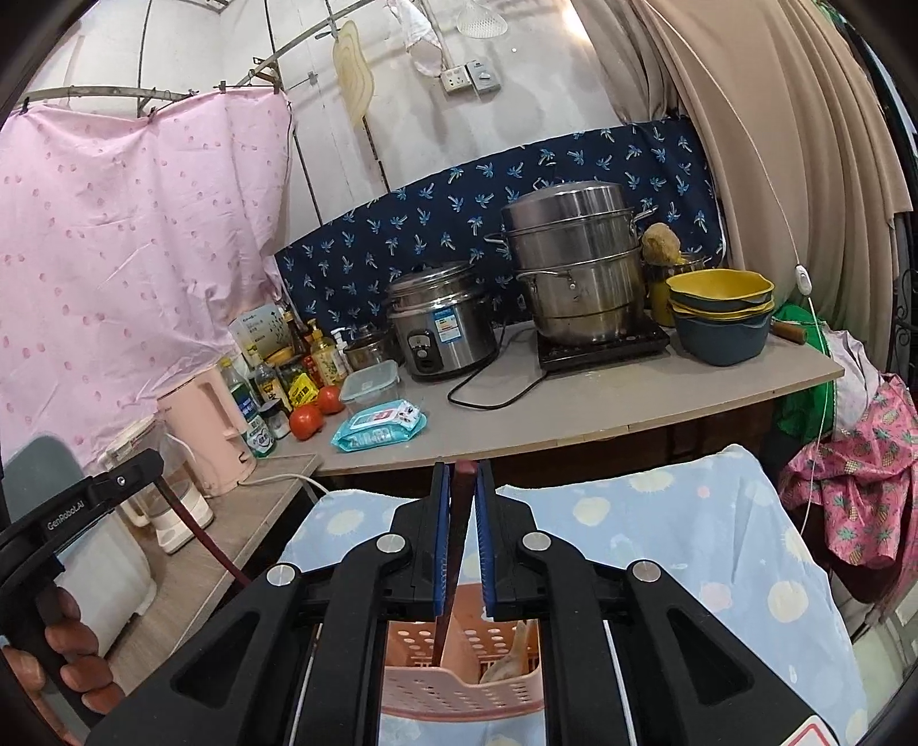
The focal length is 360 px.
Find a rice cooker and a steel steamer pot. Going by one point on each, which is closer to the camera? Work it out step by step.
Rice cooker: at (438, 309), depth ≈ 79.3 cm
Steel steamer pot: at (572, 237), depth ≈ 59.5 cm
Compare the depths: 59.5 < 79.3
Closer: steel steamer pot
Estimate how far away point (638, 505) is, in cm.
37.2
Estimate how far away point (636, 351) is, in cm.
65.9
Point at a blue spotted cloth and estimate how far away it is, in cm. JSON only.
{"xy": [339, 270], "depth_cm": 109.7}
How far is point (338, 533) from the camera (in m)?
0.481
